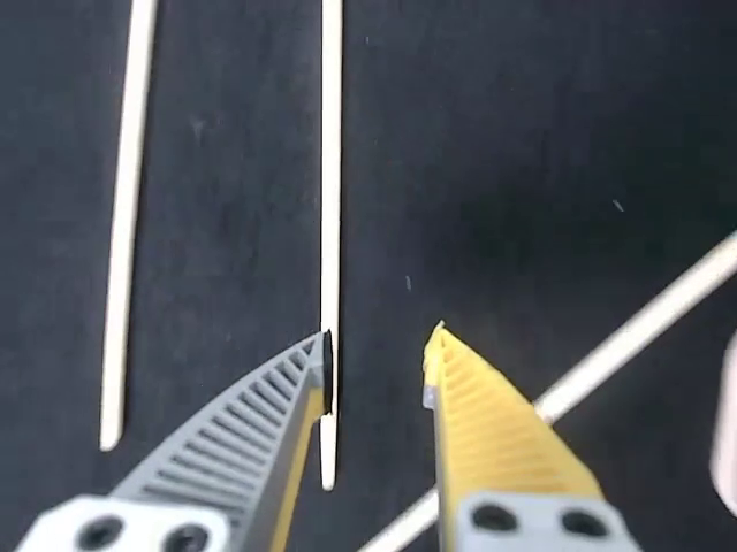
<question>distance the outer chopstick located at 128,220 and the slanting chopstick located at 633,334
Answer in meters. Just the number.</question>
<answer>0.173</answer>
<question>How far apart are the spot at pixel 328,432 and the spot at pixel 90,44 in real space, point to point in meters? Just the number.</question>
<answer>0.153</answer>
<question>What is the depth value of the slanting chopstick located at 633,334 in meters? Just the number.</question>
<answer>0.172</answer>
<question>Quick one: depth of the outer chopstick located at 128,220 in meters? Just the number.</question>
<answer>0.179</answer>
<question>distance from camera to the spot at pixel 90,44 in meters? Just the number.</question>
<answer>0.170</answer>
